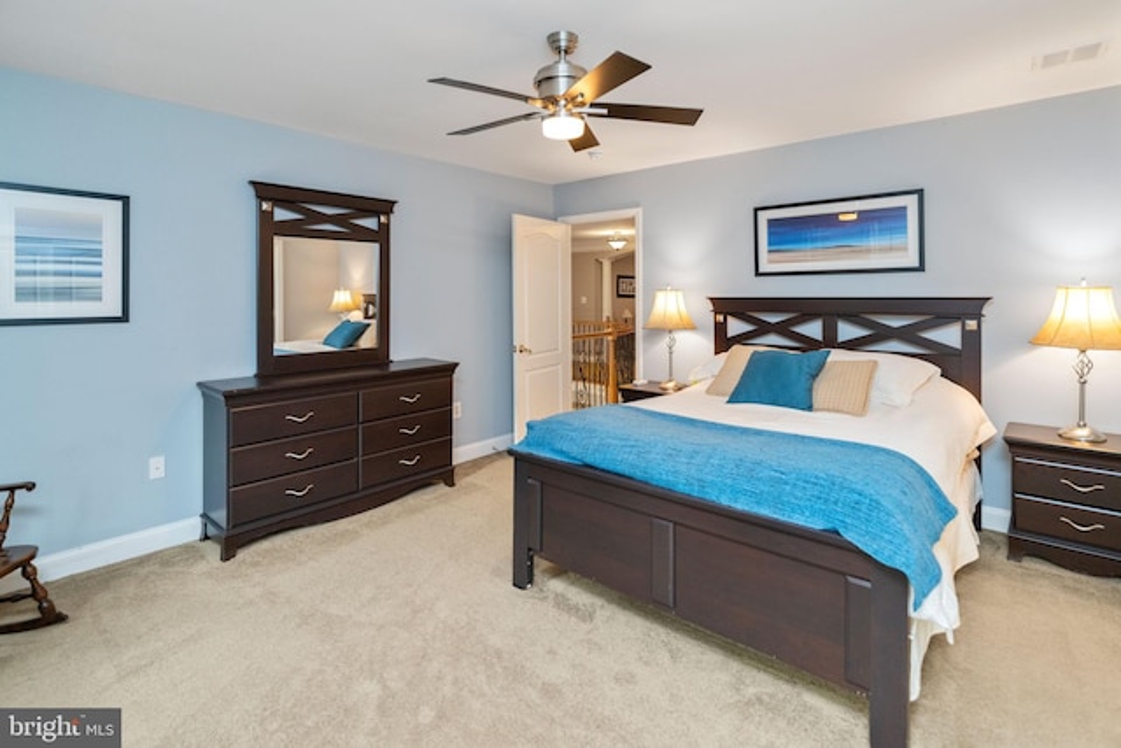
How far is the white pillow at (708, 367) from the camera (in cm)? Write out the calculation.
Opposite edges: (688, 381), (727, 353)
Physical span ≈ 34.4 cm
Span in the image = √((727 - 688)² + (381 - 353)²) = 48 px
Focal length ≈ 590 px
Depth = focal length · physical span / span in the image = 590 · 34.4 / 48 = 422.8 cm
